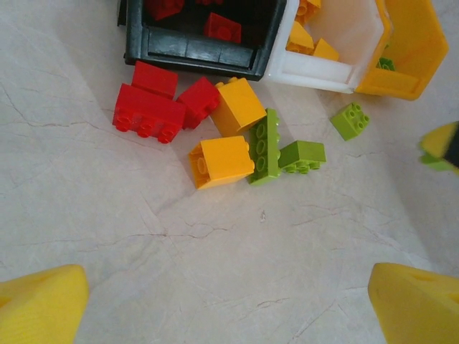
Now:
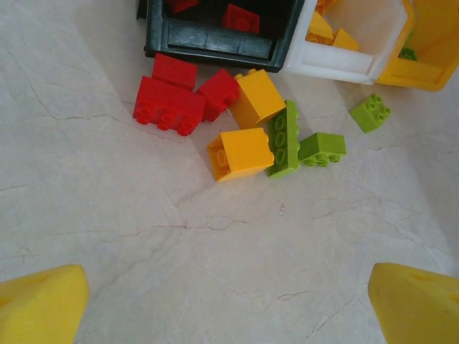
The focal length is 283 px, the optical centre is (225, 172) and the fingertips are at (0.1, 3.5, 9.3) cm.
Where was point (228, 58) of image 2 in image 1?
[209, 66]
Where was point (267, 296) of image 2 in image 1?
[248, 303]
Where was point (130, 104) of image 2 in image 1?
[109, 111]
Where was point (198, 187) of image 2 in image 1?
[178, 195]
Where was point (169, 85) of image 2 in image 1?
[149, 93]
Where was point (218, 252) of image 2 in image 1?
[198, 260]
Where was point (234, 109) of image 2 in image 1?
[215, 117]
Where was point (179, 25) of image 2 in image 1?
[159, 33]
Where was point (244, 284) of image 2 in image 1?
[224, 291]
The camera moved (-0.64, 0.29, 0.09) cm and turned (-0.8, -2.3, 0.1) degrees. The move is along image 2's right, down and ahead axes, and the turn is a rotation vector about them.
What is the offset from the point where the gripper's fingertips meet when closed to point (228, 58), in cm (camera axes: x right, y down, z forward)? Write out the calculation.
Match in image 1: (209, 66)
Lens distortion: small
With the camera's turn undone = (209, 66) rotated by (0.8, 2.3, -0.1) degrees = (220, 62)
Disparity in x = 220 - 228 = -8 px, too small to triangulate
Estimated depth ≈ 23.2 cm
Right of the camera ≈ 0.3 cm
Down from the camera ≈ -9.5 cm
Offset = (right, down, depth) - fingertips = (0.3, -9.5, 23.2) - (0.1, 3.5, 9.3) = (0.2, -13.0, 13.9) cm
Between the fingers? no
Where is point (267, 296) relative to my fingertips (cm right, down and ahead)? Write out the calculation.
Match in image 1: (248, 303)
Lens distortion: small
With the camera's turn undone = (248, 303) rotated by (0.8, 2.3, -0.1) degrees = (260, 299)
Disparity in x = 260 - 267 = -7 px, too small to triangulate
Estimated depth ≈ 22.4 cm
Right of the camera = (x - centre x) · depth / focal length = (267 - 225) · 22.4 / 283 = 3.3 cm
Down from the camera = (y - centre y) · depth / focal length = (296 - 172) · 22.4 / 283 = 9.8 cm
Offset = (right, down, depth) - fingertips = (3.3, 9.8, 22.4) - (0.1, 3.5, 9.3) = (3.2, 6.3, 13.1) cm
Between the fingers? no
